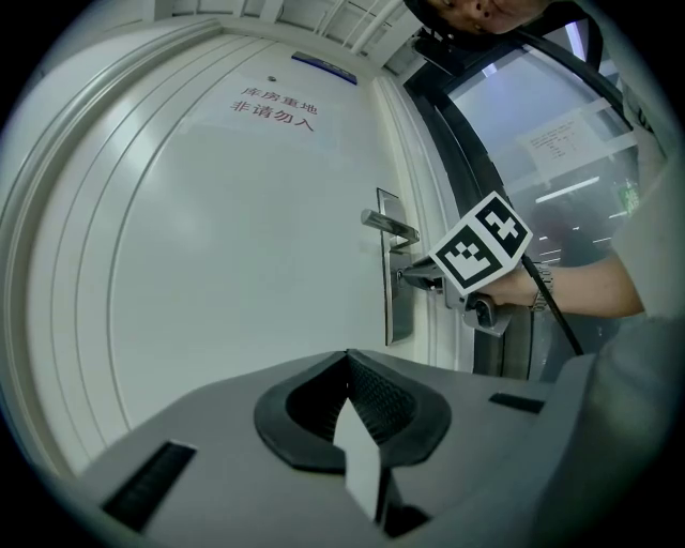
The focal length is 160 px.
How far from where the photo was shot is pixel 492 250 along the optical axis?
0.111m

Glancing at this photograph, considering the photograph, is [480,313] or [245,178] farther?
[245,178]

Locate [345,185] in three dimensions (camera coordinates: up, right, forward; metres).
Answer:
(0.171, 0.002, 0.295)

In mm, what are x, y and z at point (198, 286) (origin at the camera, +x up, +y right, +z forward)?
(-17, -180, 161)

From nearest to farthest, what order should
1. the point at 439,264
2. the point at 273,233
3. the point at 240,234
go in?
the point at 439,264, the point at 240,234, the point at 273,233

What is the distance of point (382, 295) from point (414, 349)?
0.475ft

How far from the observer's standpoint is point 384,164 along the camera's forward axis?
374 mm

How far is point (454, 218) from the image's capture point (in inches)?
18.00

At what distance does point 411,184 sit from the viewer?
1.190ft

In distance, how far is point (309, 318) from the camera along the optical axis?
0.734 ft

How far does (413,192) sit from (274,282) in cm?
37.4

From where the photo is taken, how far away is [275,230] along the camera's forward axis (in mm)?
220

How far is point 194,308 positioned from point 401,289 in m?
0.337

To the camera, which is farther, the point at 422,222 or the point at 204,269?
the point at 422,222

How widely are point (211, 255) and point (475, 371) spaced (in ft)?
2.404

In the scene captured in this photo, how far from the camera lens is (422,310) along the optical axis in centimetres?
31.2

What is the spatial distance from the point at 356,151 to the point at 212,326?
44.0cm

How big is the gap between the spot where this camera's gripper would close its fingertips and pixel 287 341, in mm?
132

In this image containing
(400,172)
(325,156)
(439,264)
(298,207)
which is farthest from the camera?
(400,172)

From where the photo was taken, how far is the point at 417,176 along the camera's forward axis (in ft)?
1.239

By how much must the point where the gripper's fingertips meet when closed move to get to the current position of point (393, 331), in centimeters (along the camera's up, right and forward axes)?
(-5.7, 8.5, 17.7)

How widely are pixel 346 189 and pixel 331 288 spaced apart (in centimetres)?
19.3

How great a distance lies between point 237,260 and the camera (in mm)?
189

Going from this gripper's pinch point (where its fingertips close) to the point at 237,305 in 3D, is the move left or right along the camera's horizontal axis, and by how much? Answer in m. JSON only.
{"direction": "left", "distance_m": 0.143}

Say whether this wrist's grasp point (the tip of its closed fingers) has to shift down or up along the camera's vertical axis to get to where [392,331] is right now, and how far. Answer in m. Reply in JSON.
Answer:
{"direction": "down", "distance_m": 0.056}

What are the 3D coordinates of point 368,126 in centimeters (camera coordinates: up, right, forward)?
(43.6, 7.4, 38.3)
